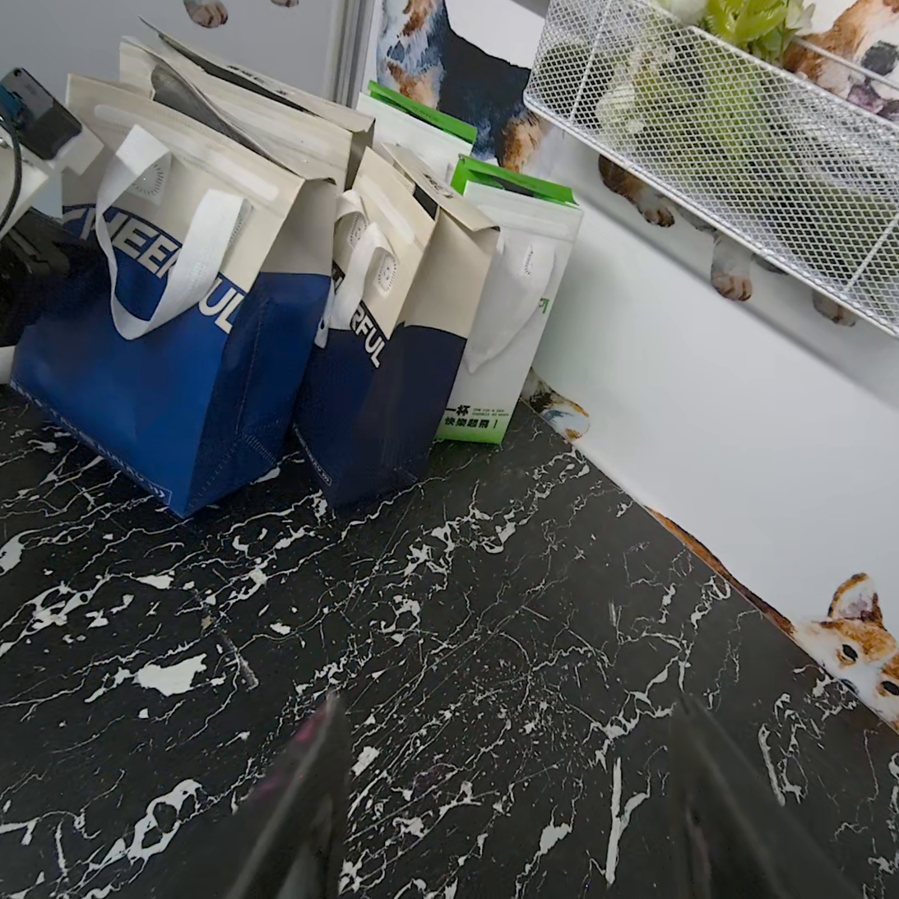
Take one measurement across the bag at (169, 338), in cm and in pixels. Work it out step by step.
Real size ≈ 25.2 cm
Endpoints: (141, 483), (210, 130)
Size in pixels = sqrt((210 - 141)^2 + (483 - 130)^2) = 360 px
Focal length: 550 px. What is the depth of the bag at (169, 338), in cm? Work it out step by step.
Distance = focal length * real size / size in pixels = 550 * 25.2 / 360 = 38.5 cm
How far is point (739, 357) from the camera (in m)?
0.582
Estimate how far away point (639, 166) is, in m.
0.465
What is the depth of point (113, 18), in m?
0.582
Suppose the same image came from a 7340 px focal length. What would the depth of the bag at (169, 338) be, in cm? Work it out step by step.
Distance = focal length * real size / size in pixels = 7340 * 25.2 / 360 = 513.8 cm
